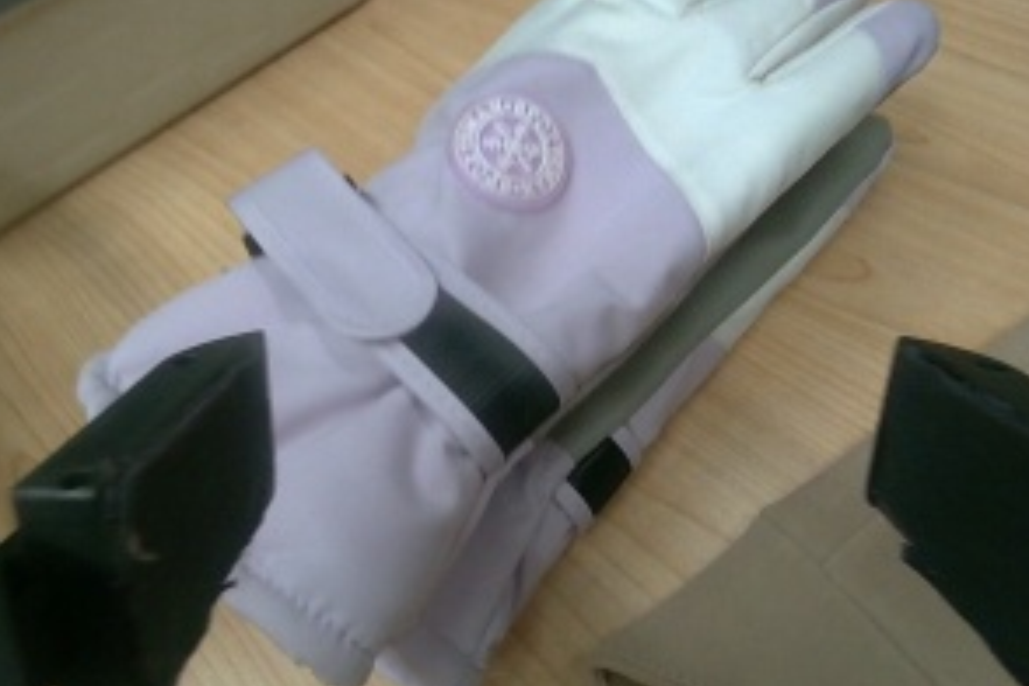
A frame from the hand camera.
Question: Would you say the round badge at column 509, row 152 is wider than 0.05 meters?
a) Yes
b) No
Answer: b

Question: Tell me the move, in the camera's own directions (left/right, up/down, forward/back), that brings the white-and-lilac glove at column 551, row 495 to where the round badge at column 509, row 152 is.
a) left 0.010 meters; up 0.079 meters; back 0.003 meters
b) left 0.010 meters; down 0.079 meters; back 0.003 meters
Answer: a

